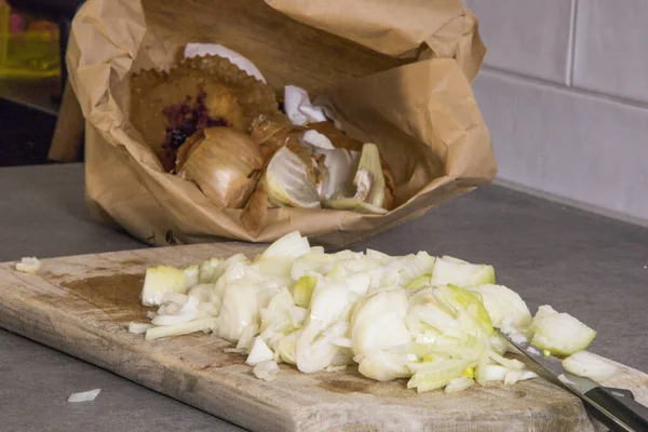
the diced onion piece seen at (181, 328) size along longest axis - 4.7 cm
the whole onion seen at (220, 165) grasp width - 6.4 cm
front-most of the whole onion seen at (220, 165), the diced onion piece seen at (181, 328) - The diced onion piece
